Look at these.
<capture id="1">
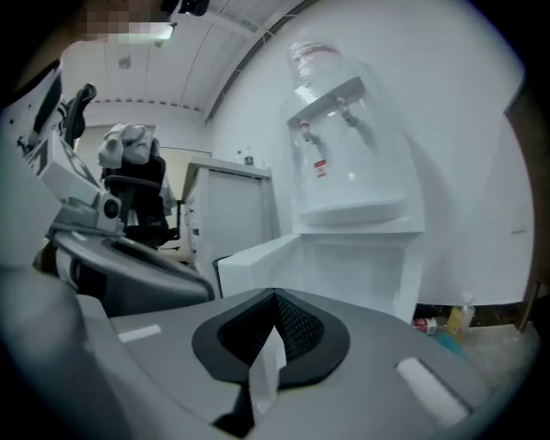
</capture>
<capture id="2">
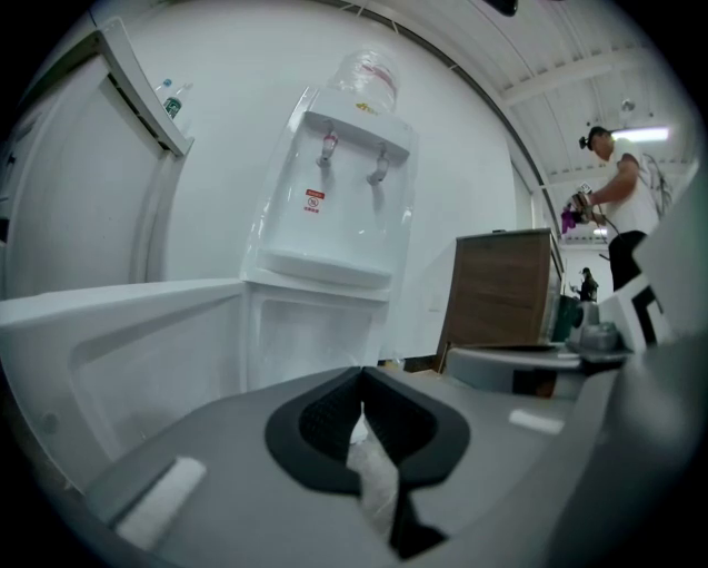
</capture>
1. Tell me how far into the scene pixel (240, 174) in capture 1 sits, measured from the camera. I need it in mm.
726 millimeters
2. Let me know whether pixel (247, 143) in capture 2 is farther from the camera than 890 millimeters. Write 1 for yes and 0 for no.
0
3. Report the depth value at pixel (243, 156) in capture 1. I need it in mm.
838 millimeters
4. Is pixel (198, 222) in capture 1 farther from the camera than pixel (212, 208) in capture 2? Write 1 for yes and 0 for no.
1
